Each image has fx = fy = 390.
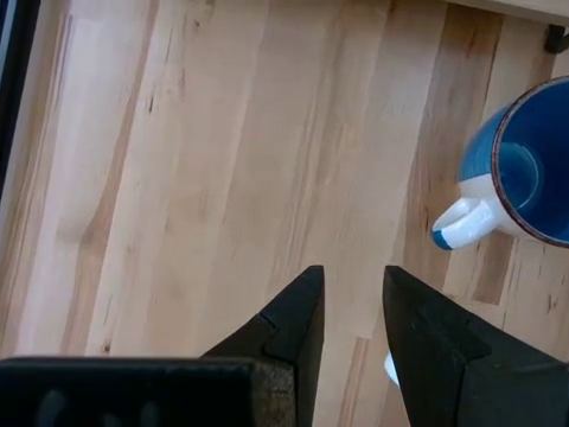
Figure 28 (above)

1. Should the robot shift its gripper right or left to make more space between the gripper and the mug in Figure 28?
left
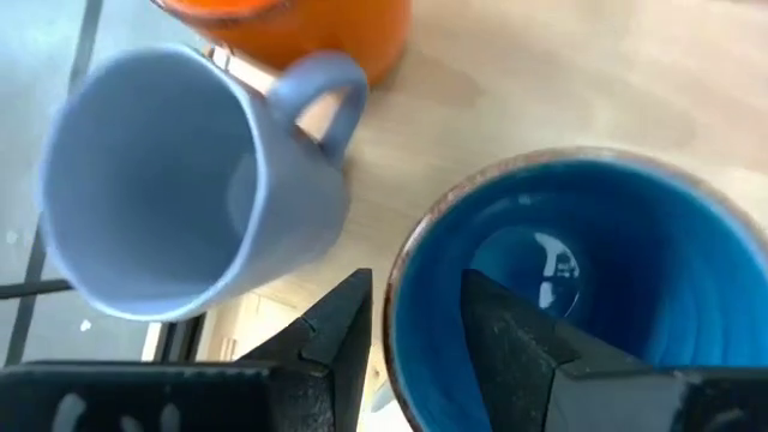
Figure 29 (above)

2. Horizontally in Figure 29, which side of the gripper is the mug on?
left
